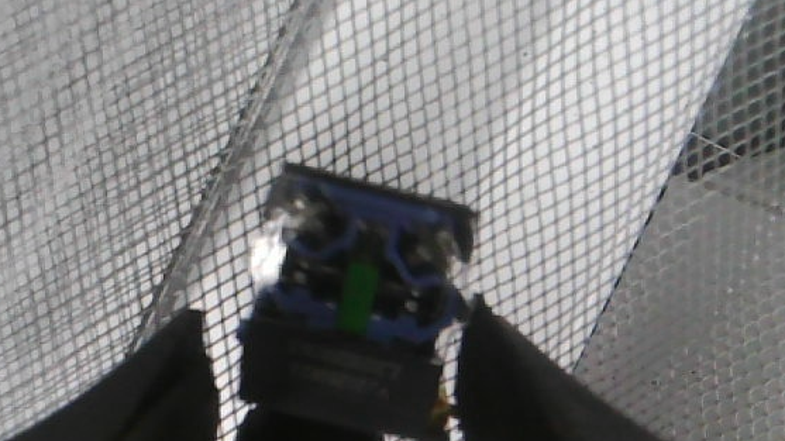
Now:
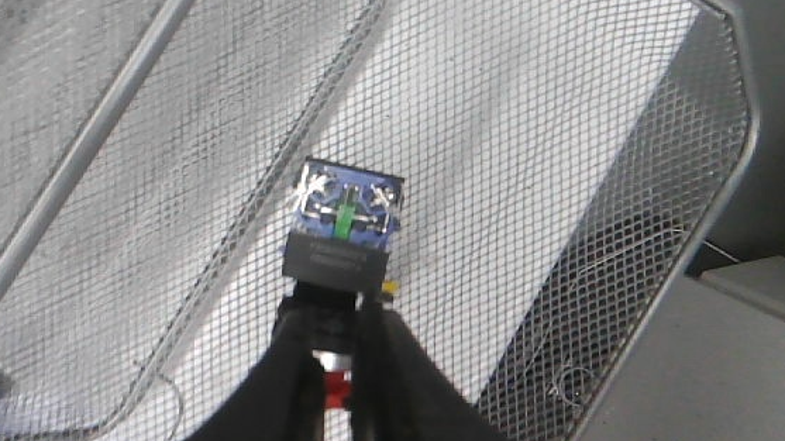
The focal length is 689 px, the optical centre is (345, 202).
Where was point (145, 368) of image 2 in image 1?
out of view
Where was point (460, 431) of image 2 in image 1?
on the gripper
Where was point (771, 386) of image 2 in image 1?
out of view
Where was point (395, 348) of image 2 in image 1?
on the gripper
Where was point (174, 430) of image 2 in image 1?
out of view
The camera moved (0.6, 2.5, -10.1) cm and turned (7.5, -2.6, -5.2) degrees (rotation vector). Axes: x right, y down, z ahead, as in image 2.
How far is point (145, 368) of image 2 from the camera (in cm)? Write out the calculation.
Same point in image 1: out of view, so can't triangulate
Depth ≈ 32.3 cm
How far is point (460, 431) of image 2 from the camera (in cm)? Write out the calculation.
Same point in image 1: it moves with the camera, so can't triangulate
Depth ≈ 7.9 cm
